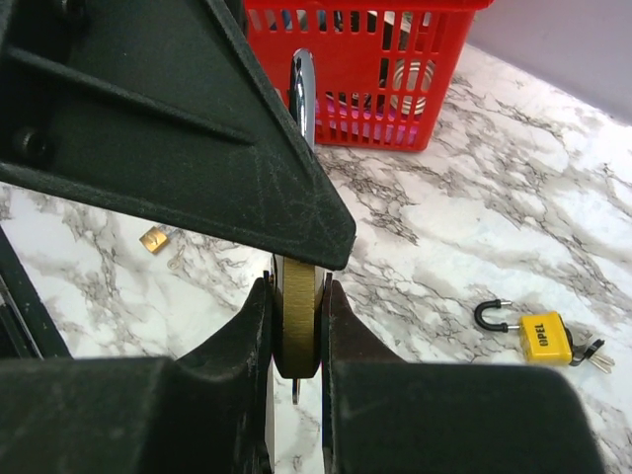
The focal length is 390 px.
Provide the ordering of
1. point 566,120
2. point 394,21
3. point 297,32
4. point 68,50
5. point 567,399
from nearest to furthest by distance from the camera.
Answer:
point 567,399 → point 68,50 → point 394,21 → point 297,32 → point 566,120

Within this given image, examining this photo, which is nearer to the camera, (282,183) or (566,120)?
(282,183)

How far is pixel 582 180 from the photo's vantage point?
0.47 m

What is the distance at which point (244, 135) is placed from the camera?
9.0 centimetres

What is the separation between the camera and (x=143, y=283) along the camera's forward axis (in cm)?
47.3

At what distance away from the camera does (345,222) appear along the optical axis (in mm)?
92

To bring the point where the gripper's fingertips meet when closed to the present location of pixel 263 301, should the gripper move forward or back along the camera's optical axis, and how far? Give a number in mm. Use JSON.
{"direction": "back", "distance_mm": 29}

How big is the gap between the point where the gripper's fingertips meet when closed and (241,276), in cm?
32.7

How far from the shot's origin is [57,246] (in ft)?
1.69

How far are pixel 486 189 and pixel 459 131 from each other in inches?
3.90

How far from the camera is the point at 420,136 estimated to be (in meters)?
0.48

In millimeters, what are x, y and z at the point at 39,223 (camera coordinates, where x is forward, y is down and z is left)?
(538, -22, 391)

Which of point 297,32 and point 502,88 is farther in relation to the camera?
point 502,88

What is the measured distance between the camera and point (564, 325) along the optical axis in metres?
0.37

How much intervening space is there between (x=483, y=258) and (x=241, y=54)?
41.2 centimetres

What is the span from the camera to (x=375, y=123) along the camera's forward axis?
47.2 centimetres

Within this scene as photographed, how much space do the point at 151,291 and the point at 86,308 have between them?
0.08 metres

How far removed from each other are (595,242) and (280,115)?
0.47m

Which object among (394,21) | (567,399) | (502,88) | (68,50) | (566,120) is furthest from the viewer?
(502,88)

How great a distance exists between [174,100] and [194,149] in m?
0.01

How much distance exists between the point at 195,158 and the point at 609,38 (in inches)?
22.94

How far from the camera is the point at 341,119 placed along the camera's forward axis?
0.48 metres

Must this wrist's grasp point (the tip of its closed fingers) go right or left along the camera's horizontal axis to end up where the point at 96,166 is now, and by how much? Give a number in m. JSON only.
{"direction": "left", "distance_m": 0.044}

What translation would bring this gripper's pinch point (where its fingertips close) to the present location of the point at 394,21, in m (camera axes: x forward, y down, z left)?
(0.186, -0.209, -0.072)

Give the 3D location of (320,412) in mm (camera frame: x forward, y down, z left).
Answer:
(381, 171, -2)

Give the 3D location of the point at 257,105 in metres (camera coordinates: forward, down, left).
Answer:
(0.091, -0.032, 0.014)
